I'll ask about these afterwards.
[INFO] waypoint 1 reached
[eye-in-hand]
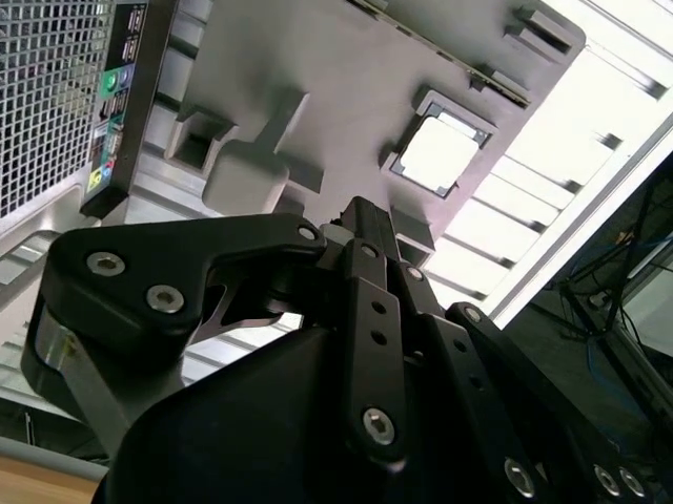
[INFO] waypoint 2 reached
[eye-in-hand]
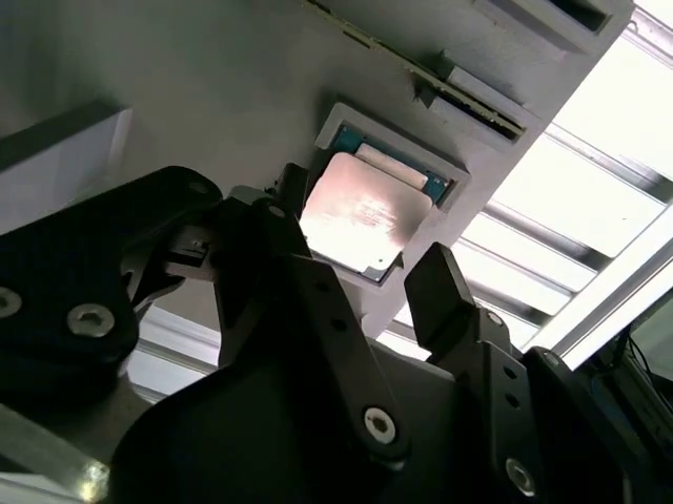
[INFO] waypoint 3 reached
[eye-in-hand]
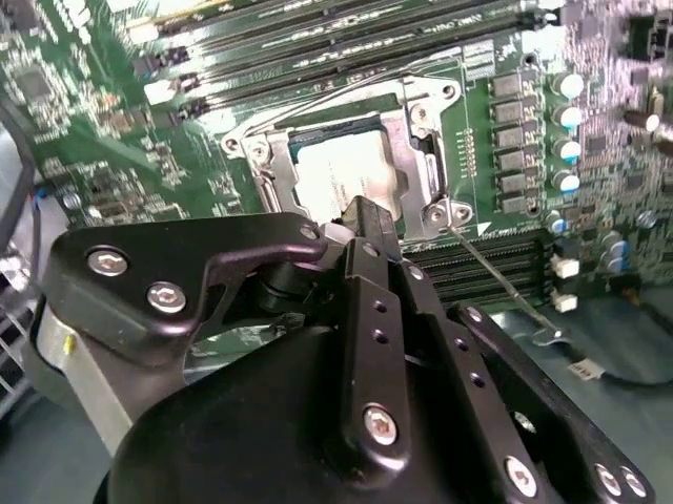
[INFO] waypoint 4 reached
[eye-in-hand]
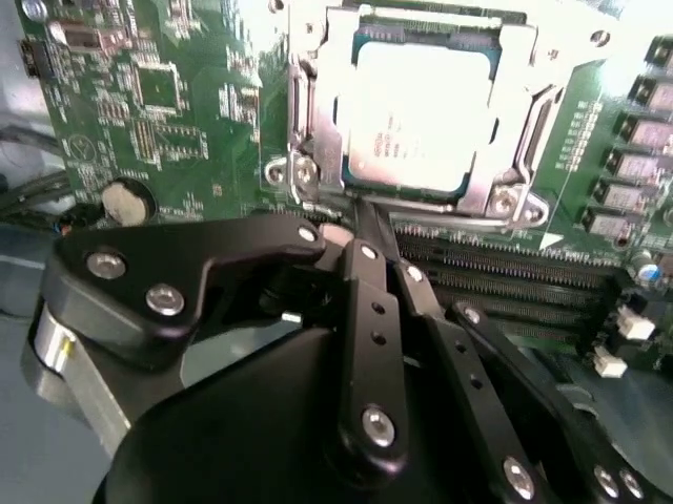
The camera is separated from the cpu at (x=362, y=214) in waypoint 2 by 6.4 inches.
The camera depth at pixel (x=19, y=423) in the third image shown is 9.6 inches.
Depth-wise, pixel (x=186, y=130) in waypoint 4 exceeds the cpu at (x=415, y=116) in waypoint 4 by 1.1 inches.
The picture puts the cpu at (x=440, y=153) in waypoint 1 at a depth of 11.2 inches.
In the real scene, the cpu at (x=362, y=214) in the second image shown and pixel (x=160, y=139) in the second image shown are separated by 3.3 inches, point to point.
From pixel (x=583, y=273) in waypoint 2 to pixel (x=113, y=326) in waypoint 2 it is 8.0 inches.
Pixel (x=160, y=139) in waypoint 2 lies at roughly 6.4 inches from the camera.
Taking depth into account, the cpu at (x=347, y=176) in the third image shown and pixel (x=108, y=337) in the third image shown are 5.0 inches apart.
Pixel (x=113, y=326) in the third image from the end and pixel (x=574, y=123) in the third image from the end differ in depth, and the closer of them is pixel (x=113, y=326) in the third image from the end.
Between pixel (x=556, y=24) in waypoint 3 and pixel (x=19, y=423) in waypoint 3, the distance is 13.2 inches.
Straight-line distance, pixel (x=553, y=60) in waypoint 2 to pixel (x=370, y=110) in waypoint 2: 2.6 inches.
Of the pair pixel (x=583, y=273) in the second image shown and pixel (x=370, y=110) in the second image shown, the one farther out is pixel (x=583, y=273) in the second image shown.
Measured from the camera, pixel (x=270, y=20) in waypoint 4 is 5.1 inches away.
